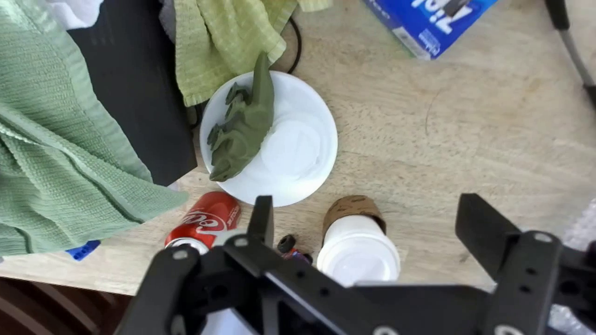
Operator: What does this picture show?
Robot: A robot gripper is over a cluttered wooden table with a toy dinosaur on a plate, a drink can, a white-lidded cup and some cloths.
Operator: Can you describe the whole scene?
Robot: A wooden surface is seen from above, with black gripper fingers reaching in from the bottom. A toy dinosaur lies on a plate in the upper middle, with a soda can and a white-lidded cup with a brown band below it. Cloths and a flat black object are on the left, and part of a box is at the top.
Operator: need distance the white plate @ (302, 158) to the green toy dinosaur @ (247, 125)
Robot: roughly 79 mm
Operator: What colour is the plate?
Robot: White
